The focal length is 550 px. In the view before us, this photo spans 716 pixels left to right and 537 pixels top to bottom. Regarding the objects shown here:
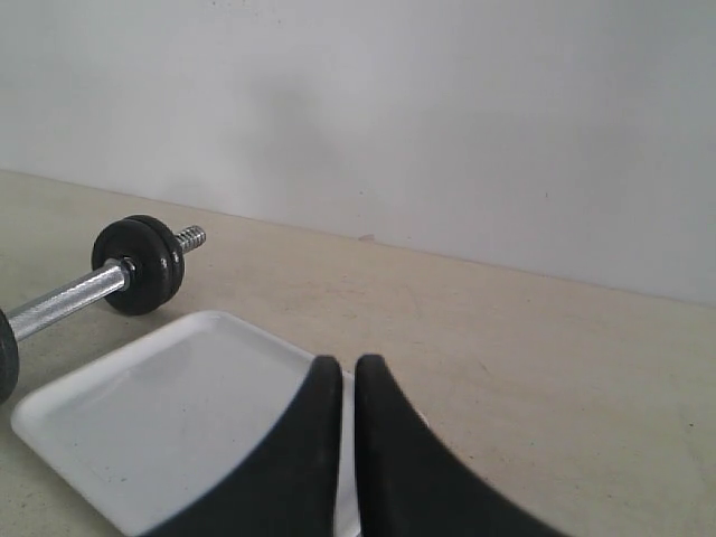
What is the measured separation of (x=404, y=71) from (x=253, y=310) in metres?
0.315

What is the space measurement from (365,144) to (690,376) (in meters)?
0.417

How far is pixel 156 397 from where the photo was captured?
42.7cm

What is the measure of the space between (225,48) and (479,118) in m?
0.330

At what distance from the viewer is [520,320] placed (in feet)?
1.854

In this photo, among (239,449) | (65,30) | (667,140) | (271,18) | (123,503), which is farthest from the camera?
(65,30)

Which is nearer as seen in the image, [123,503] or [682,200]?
[123,503]

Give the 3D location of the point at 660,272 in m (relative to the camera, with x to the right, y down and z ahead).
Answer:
(0.335, 0.034, 0.614)

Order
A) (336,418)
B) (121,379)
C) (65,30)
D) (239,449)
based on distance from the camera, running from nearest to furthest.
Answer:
1. (336,418)
2. (239,449)
3. (121,379)
4. (65,30)

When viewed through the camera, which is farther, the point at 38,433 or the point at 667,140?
the point at 667,140

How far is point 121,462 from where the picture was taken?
368mm

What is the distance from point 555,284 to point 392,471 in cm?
61.4

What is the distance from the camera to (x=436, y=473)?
7.3 cm

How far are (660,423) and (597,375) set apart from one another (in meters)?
0.063

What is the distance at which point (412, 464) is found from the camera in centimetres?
7.6

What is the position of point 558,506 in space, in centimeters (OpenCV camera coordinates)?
(12.9, 16.9, 35.5)

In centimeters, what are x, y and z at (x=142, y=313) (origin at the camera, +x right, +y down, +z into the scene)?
(-19.9, 6.7, 51.5)

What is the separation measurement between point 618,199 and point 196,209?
55.9 cm

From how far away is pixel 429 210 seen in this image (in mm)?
685

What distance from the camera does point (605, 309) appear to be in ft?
1.956

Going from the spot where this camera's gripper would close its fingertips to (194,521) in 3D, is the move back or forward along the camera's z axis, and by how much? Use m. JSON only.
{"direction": "back", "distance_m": 0.059}

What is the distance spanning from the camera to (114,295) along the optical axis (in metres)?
0.519

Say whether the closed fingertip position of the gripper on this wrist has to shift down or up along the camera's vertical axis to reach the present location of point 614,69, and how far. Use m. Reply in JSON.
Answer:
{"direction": "up", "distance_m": 0.202}

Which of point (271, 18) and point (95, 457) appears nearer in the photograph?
point (95, 457)

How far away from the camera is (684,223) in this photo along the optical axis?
1.917 feet

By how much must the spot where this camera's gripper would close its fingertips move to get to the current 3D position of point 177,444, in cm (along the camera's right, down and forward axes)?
(-12.4, 10.9, 26.5)

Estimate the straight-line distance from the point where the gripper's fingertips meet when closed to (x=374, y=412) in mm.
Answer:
30
